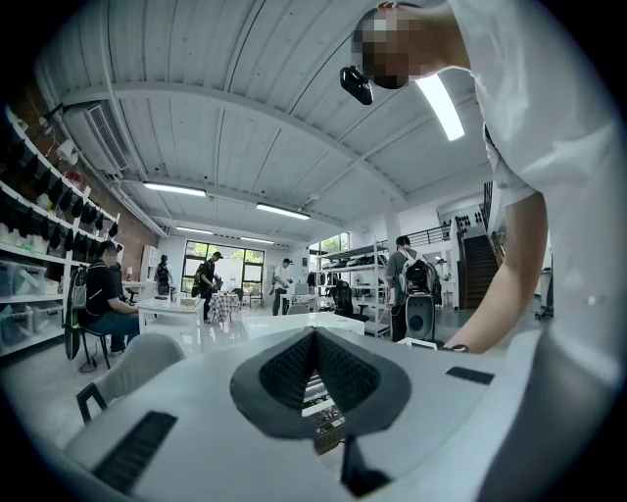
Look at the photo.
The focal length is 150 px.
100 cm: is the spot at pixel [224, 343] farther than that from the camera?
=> Yes.
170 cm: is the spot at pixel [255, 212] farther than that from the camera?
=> Yes.
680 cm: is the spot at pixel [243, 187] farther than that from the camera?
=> No.
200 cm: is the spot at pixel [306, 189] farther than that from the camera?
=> Yes.
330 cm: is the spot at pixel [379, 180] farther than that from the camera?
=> No.
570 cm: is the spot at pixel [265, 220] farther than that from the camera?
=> No.
